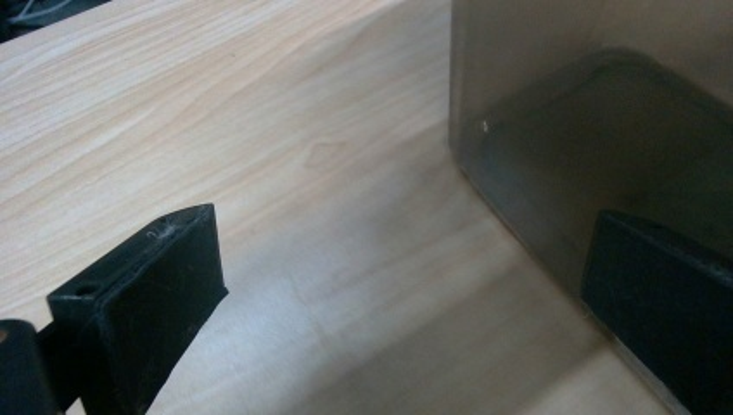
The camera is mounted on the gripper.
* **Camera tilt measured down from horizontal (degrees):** 62°
